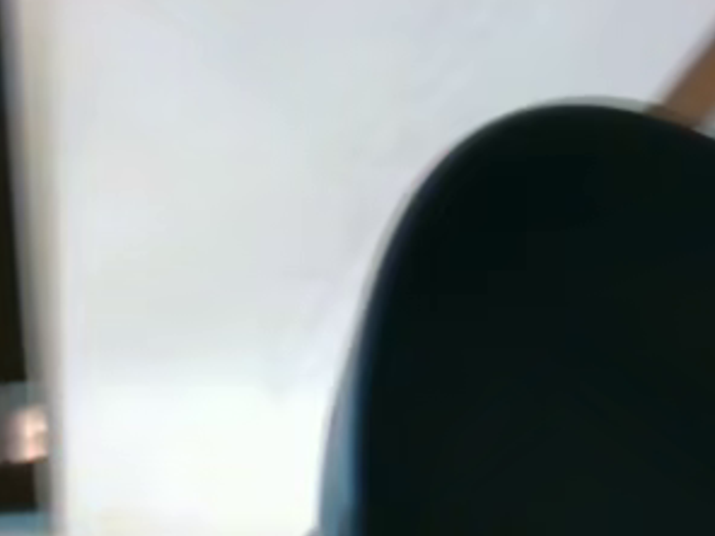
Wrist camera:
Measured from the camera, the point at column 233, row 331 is 69 cm away.
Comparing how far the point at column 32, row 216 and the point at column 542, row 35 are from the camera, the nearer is the point at column 542, row 35.
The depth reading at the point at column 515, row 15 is 44 cm.
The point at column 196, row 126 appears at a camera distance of 50 cm.
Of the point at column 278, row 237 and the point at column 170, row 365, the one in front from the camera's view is the point at column 278, row 237.
